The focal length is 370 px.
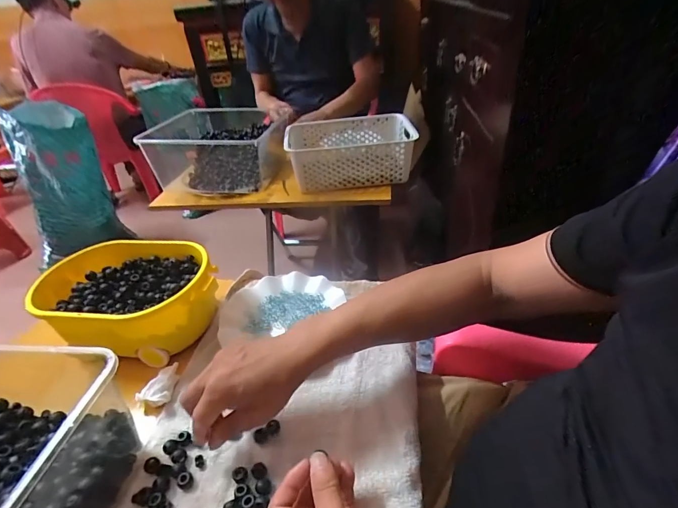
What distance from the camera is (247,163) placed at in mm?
1033

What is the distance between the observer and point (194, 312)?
49.2 centimetres

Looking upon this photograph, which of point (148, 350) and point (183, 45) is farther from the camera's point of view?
point (183, 45)

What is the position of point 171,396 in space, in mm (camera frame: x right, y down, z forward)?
(-207, 177, 459)

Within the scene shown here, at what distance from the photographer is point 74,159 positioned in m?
1.25

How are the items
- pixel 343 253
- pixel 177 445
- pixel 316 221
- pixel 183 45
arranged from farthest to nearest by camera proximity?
pixel 183 45 > pixel 316 221 > pixel 343 253 > pixel 177 445

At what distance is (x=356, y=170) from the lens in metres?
0.89

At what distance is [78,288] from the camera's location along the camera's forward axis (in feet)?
1.78

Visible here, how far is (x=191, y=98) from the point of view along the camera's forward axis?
1.73 meters

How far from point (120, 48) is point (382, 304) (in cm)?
192.3

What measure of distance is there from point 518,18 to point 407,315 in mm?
571

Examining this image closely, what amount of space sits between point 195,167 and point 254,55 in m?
0.50

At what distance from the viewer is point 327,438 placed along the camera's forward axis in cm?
42.7

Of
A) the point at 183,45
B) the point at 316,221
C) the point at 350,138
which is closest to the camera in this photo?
the point at 350,138

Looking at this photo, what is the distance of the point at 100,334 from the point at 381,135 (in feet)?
2.73

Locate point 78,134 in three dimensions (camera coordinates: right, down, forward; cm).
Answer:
(-90.8, -41.5, 131.8)

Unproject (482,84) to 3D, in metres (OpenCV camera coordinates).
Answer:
(0.277, -0.328, 0.729)

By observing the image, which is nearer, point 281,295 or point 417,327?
point 417,327

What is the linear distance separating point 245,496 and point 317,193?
679 millimetres

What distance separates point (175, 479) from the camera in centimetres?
38.0

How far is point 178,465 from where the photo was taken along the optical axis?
38.8 cm

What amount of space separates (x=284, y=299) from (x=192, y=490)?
0.27 metres

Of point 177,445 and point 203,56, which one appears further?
point 203,56
